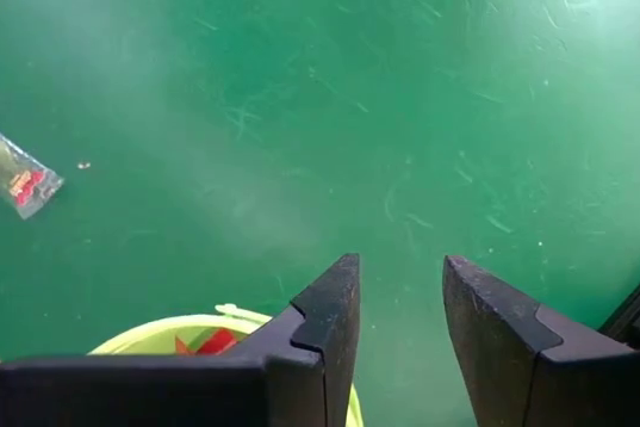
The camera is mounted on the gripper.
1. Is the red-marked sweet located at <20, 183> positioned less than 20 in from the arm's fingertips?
Yep
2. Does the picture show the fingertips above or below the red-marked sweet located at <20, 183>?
Below
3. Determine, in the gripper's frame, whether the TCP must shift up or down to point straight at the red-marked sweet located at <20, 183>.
Down
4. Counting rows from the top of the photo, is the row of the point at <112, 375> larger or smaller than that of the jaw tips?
Larger
